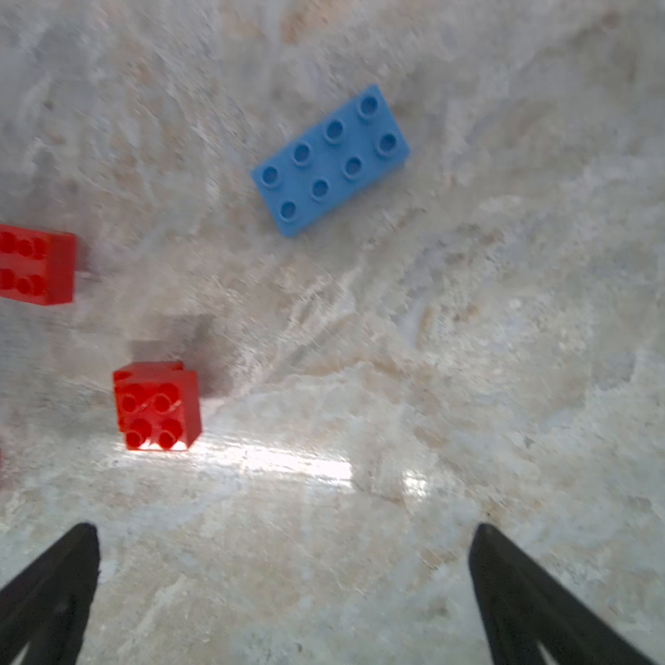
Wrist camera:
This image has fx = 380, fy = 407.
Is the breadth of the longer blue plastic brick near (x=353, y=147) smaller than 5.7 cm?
yes
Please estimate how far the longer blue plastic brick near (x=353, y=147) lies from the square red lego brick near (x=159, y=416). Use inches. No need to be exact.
around 6 in
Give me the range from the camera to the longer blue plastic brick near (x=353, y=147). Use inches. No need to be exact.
around 6 in
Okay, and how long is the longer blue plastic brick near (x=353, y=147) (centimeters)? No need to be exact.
around 6 cm
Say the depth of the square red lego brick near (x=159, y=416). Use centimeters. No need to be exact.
around 18 cm
